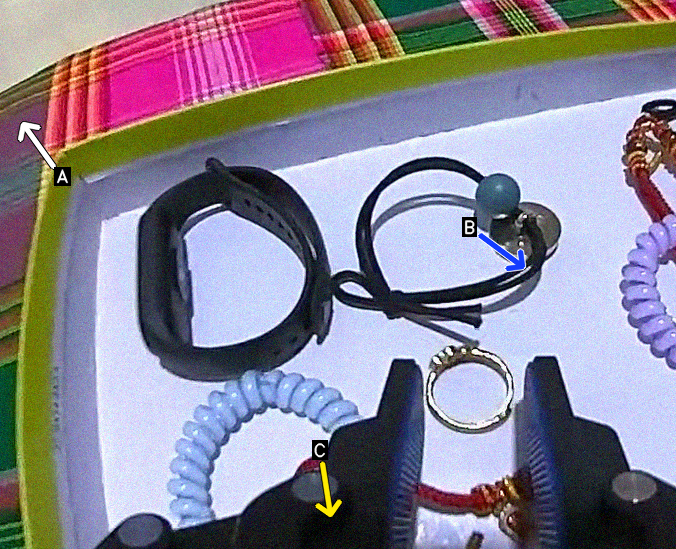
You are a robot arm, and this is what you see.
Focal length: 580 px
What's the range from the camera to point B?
around 150 mm
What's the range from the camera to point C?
around 78 mm
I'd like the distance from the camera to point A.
around 230 mm
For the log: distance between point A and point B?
around 219 mm
